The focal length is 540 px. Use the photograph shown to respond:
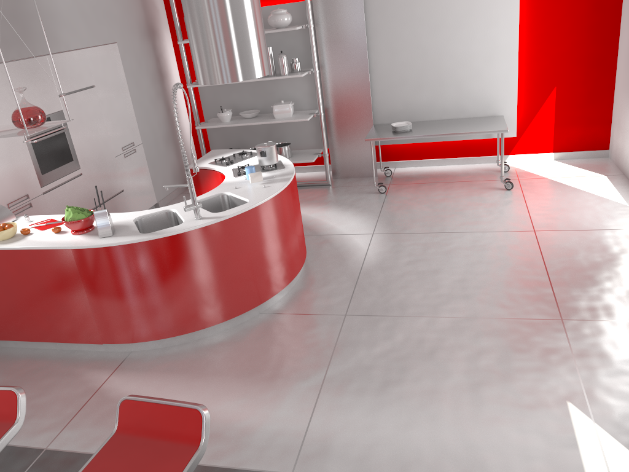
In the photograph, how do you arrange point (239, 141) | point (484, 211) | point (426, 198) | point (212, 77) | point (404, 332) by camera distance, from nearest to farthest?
point (404, 332), point (212, 77), point (484, 211), point (426, 198), point (239, 141)

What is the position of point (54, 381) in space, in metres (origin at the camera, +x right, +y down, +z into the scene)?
(-1.80, 1.01, 3.77)

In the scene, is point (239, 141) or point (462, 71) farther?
point (239, 141)

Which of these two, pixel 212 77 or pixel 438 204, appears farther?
pixel 438 204

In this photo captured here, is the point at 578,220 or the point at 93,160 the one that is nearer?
the point at 578,220

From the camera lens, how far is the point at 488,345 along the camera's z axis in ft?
11.6

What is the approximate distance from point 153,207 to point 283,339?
12.2 feet

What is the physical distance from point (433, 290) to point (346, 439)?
1670mm

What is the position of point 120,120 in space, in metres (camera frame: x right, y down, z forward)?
(-2.21, -1.31, 6.22)

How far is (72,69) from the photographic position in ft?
17.9

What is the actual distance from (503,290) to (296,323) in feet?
5.21

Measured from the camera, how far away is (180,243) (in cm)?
370

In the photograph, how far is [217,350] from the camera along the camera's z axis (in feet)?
12.7

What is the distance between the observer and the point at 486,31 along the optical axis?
6.16 metres

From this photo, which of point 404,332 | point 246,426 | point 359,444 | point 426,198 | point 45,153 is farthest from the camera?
point 426,198

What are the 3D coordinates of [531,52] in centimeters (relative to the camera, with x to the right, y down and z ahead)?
(255, -216, 641)

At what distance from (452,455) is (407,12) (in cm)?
510

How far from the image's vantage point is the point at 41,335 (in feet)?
13.4

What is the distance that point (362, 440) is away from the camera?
9.59ft

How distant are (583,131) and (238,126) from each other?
437 cm

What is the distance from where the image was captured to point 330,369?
3.52 meters

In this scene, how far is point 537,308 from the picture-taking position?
386cm

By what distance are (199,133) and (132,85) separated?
1.03 m
